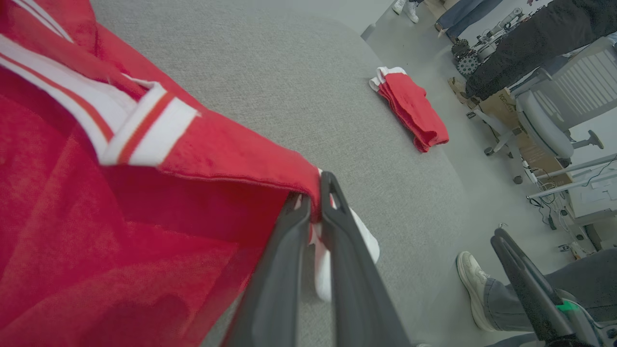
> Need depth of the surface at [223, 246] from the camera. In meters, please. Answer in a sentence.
The surface at [223, 246] sits about 0.162 metres away.
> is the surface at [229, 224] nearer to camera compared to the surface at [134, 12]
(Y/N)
Y
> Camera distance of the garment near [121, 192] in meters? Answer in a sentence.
The camera is 0.137 metres from the garment near [121, 192].
